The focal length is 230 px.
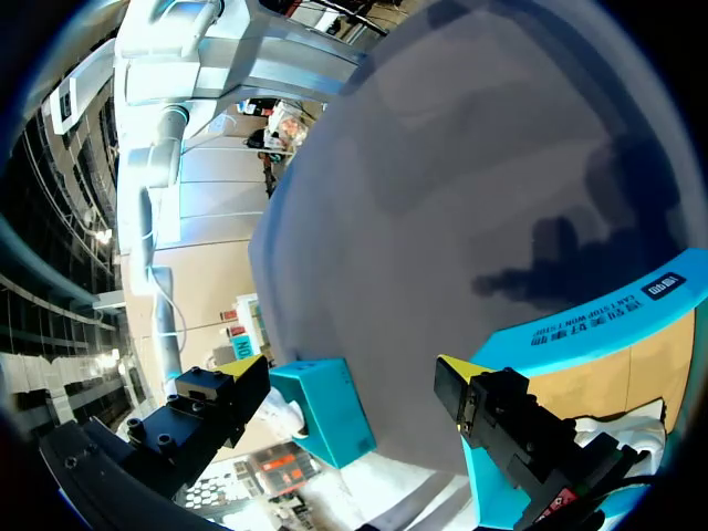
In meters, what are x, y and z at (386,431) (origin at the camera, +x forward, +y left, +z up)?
(0.502, -0.090, -0.420)

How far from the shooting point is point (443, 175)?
1.075 ft

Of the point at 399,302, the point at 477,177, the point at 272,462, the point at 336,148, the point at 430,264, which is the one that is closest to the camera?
the point at 477,177

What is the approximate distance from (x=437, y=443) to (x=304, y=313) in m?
0.55

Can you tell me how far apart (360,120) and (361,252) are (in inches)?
11.92

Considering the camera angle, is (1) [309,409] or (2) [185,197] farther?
(2) [185,197]

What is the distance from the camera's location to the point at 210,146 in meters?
2.33

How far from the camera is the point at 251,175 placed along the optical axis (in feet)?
8.51

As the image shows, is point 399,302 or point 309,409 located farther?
point 309,409

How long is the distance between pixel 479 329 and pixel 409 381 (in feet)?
0.65

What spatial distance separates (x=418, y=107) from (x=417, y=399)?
1.846ft

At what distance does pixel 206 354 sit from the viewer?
1934 millimetres

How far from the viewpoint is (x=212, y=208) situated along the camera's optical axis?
2207mm

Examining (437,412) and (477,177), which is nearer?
(477,177)

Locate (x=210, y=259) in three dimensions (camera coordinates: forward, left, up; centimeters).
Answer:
(206.1, 143.0, 11.8)

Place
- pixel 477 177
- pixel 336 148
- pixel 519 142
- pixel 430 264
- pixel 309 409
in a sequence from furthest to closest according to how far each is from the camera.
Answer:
pixel 309 409, pixel 336 148, pixel 430 264, pixel 477 177, pixel 519 142

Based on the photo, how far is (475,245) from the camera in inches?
12.03

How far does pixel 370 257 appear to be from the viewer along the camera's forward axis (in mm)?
480

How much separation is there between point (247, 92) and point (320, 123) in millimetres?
417

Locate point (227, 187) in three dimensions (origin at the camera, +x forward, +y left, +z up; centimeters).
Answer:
(236.0, 147.4, 98.8)

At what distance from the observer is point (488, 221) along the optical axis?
28.4cm

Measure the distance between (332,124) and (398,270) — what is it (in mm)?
412

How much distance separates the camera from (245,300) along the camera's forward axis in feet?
6.15
